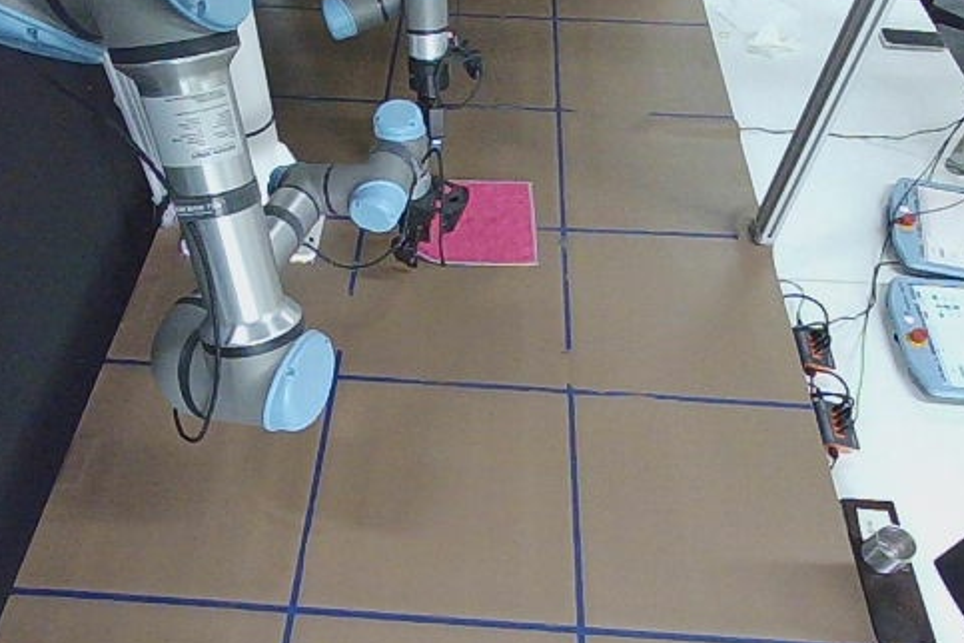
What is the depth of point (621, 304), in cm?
135.6
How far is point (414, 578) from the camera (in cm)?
105.4
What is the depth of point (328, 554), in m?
1.074
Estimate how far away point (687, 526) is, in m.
1.100
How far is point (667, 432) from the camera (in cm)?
119.2
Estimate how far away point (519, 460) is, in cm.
116.2
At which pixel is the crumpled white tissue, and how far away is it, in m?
(771, 46), 2.038 m
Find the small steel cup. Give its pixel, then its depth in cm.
(889, 550), 109.7 cm
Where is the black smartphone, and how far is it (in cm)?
(899, 36), 206.5 cm
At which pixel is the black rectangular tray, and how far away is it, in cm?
(901, 618), 105.8 cm
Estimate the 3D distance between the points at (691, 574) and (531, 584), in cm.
23.1
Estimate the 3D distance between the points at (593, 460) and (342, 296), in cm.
54.8
